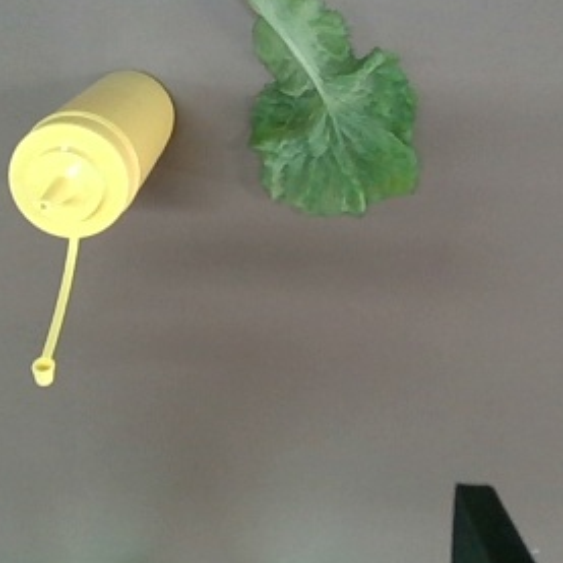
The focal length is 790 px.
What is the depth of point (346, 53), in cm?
52.7
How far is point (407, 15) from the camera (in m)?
0.530
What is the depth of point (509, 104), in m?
0.548
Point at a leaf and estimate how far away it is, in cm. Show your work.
Location: (332, 118)
Endpoints: (330, 9), (335, 214)
Apparent size = sqrt((335 - 330)^2 + (214 - 9)^2) = 205 px
Physical size ≈ 14.5 cm
Depth = focal length * physical size / apparent size = 790 * 14.5 / 205 = 55.9 cm
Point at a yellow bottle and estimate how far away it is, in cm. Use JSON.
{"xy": [84, 161], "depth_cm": 39.0}
